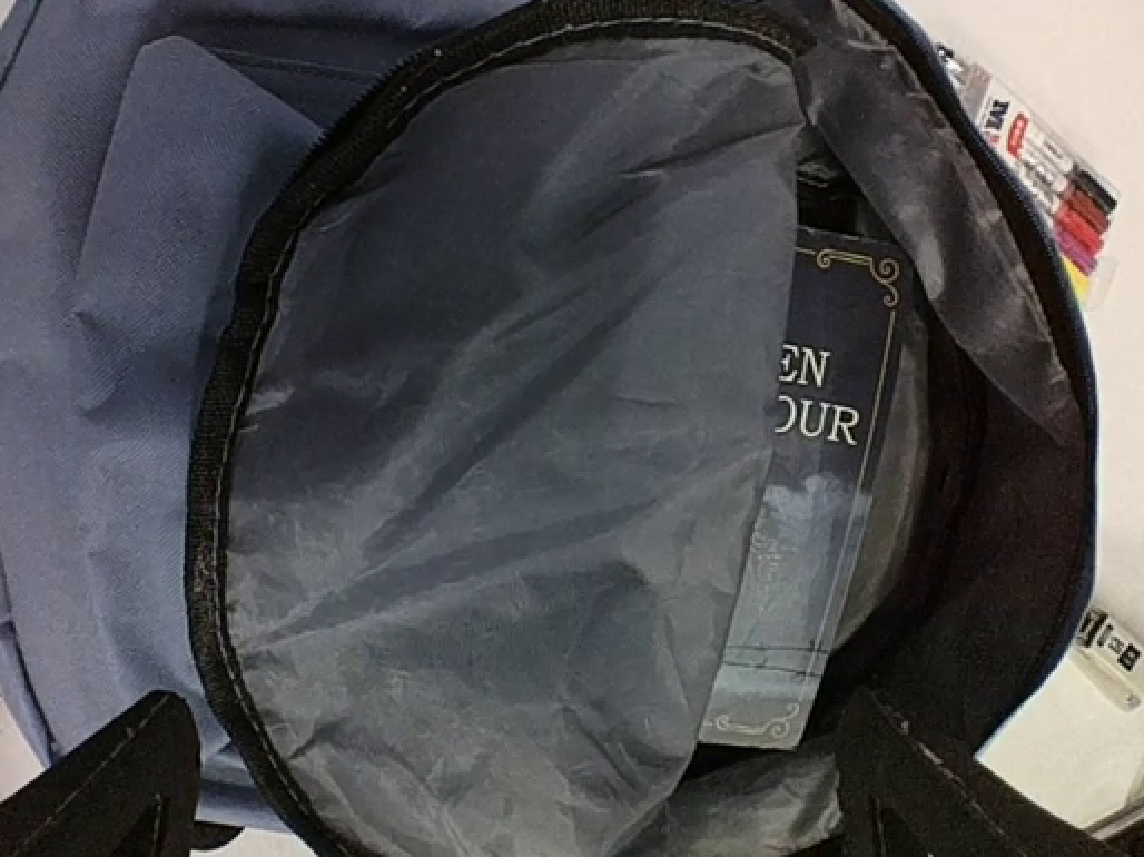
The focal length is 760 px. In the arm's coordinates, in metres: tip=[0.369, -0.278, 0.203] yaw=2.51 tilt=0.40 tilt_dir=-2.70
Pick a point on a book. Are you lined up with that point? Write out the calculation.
Book: pixel (849, 279)
Where the gripper would land: (456, 528)
Gap right in the image ≈ 0.154 m
Gap up in the image ≈ 0.063 m
Image right, in the arm's axes = (cos(yaw), sin(yaw)) = (cos(2.51), sin(2.51)) = (-0.807, 0.590)
Image up, in the arm's axes = (-sin(yaw), cos(yaw)) = (-0.590, -0.807)
Move = gap right * image right + gap up * image up = 0.154 * (-0.807, 0.590) + 0.063 * (-0.590, -0.807) = (-0.161, 0.040) m
New position = tip + move = (0.369, -0.278) + (-0.161, 0.040) = (0.208, -0.238) m
Distance to move = sqrt((-0.161)^2 + 0.040^2) = 0.166 m
Lined up (within 0.02 m)? 0.166 >= 0.02, so no
